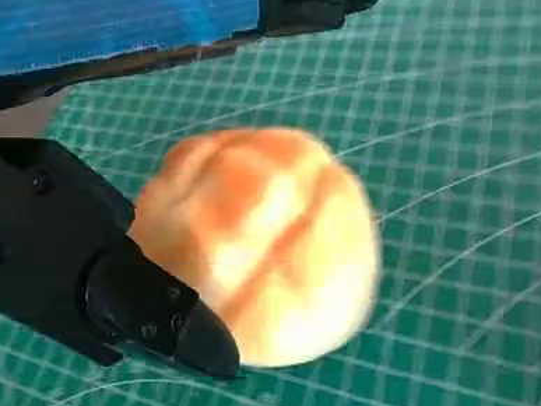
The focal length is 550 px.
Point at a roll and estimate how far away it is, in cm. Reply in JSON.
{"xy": [264, 245], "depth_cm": 14.7}
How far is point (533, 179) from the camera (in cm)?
17.8
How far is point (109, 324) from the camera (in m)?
0.09
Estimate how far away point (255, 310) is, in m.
0.14
